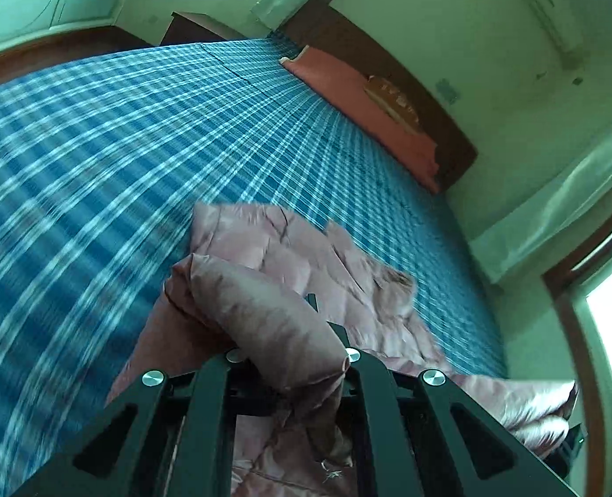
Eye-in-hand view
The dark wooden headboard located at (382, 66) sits 128.0 cm from the camera.
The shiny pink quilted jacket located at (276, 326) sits 8.4 cm from the camera.
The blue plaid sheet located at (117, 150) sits 24.3 cm from the camera.
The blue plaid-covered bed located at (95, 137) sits 22.8 cm from the camera.
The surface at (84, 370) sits 13.0 cm from the camera.
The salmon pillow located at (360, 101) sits 109.4 cm from the camera.
